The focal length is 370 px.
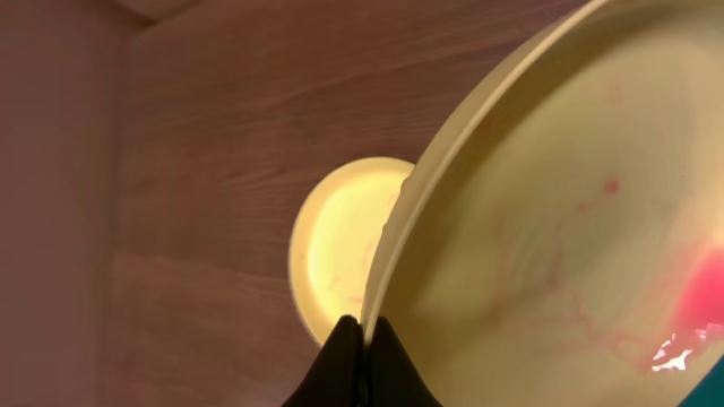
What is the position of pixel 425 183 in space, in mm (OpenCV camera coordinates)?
(14, -5, 81)

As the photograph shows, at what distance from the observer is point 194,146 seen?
0.517 metres

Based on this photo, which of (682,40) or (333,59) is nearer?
(682,40)

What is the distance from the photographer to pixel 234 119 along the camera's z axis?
18.51 inches

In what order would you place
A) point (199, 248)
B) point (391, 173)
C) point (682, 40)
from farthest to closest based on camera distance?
point (199, 248) → point (391, 173) → point (682, 40)

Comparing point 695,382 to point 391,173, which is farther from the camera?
point 391,173

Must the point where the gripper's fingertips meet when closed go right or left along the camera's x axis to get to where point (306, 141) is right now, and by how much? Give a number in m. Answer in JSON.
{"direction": "left", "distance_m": 0.062}

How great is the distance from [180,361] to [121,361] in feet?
0.543

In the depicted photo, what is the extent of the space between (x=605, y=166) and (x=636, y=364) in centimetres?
9.6

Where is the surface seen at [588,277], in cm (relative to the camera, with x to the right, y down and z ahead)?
(7.9, 2.6, 12.8)

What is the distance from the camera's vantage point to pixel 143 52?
0.624 metres

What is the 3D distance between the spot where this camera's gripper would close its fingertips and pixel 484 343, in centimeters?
4.8

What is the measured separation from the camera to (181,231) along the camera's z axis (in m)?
0.515

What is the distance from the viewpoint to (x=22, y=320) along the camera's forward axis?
0.512m

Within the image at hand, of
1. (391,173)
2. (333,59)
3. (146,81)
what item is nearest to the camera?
(391,173)

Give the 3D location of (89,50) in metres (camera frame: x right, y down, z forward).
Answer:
(-0.447, -0.252, 0.593)

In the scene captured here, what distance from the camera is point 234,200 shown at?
1.500 ft

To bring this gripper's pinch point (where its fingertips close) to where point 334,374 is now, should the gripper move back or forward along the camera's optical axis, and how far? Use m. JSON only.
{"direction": "back", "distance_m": 0.032}

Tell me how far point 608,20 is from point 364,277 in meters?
0.280

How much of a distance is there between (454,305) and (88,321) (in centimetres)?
68.0

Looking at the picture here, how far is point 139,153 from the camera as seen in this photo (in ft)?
1.971

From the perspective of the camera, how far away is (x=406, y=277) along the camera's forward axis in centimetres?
9.9

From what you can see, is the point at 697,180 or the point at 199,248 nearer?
the point at 697,180

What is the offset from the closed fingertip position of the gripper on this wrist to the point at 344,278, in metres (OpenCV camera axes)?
(-0.018, 0.037, 0.256)

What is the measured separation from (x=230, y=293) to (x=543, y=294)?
1.326 ft

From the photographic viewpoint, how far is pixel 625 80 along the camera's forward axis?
103mm

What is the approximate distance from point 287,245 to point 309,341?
0.103 metres
